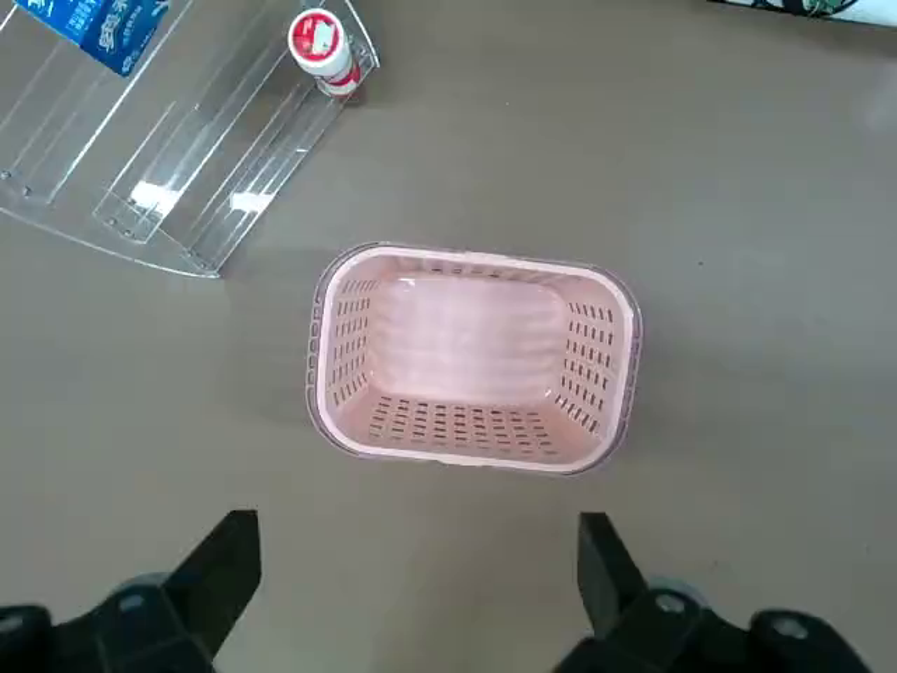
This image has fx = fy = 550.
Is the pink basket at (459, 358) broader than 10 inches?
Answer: No
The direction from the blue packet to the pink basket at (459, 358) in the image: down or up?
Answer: Down
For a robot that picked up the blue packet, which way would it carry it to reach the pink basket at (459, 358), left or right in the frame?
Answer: Right
